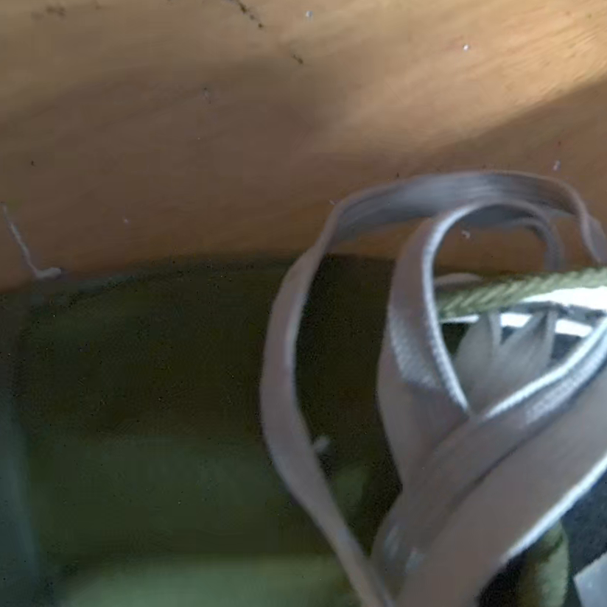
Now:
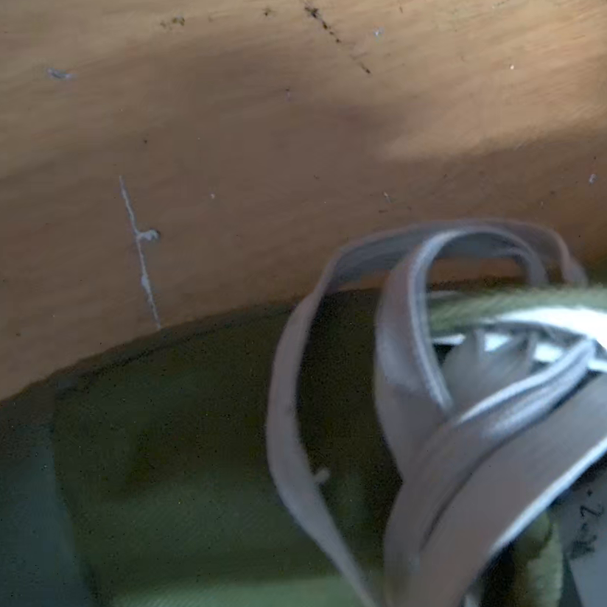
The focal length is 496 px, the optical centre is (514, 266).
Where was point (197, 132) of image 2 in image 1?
[97, 146]
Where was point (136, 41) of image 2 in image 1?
[2, 39]
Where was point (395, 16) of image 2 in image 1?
out of view
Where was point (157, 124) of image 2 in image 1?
[43, 140]
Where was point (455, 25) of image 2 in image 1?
[399, 1]
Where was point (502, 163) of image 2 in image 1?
[459, 156]
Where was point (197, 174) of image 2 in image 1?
[102, 196]
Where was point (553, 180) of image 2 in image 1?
[515, 170]
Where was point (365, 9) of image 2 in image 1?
out of view
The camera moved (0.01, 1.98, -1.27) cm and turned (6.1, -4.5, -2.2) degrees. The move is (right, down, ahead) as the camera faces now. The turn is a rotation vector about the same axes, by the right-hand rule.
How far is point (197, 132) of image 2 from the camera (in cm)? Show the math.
Same point in image 1: (97, 146)
Lens distortion: small, but non-square pixels can throw off triangulation
Estimated depth ≈ 15.3 cm
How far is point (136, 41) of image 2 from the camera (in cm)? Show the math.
Same point in image 1: (2, 39)
Lens distortion: small, but non-square pixels can throw off triangulation
Estimated depth ≈ 14.6 cm
